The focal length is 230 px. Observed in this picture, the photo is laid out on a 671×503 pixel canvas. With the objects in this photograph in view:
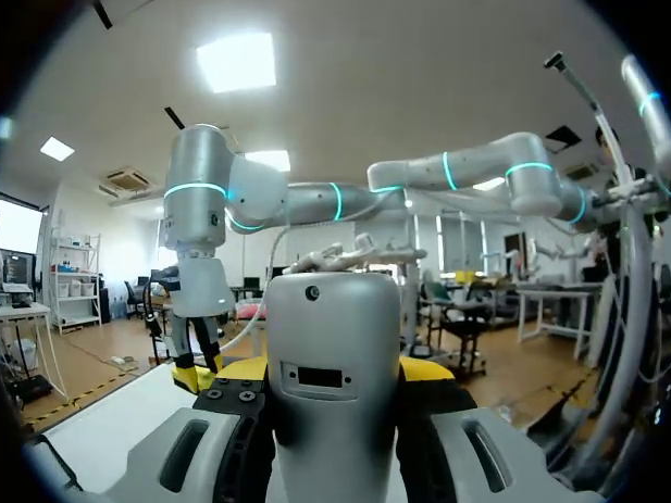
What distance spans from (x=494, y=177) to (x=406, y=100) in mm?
1966

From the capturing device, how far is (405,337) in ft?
6.745

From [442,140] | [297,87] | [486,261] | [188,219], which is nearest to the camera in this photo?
[188,219]

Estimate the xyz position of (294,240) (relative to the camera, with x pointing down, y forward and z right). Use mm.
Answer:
(-242, 5042, -912)

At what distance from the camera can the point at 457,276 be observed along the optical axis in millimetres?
4430

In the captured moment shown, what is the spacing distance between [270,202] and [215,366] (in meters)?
0.285

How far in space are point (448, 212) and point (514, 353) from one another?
11.844 feet

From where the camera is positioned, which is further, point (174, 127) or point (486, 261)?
point (486, 261)

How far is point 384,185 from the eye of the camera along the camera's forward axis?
57.8 cm

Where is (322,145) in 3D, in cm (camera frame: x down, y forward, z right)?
(-137.5, 274.7, -17.1)

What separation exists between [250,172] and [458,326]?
94.33 inches

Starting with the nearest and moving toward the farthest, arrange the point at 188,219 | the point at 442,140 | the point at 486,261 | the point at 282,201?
the point at 188,219, the point at 282,201, the point at 442,140, the point at 486,261

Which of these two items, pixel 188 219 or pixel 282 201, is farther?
pixel 282 201

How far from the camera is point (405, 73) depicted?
146.7 centimetres

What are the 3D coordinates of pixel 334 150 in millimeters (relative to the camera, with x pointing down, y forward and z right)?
(-1367, 2905, -18)

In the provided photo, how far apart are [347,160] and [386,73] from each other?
1.711 meters

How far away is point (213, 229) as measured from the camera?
0.906 feet

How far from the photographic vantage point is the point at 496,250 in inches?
173.87

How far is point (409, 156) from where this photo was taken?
2.990m

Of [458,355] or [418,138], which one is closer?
[458,355]

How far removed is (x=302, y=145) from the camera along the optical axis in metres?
2.720

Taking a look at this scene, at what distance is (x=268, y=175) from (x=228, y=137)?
8.410ft

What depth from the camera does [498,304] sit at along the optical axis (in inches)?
147.74
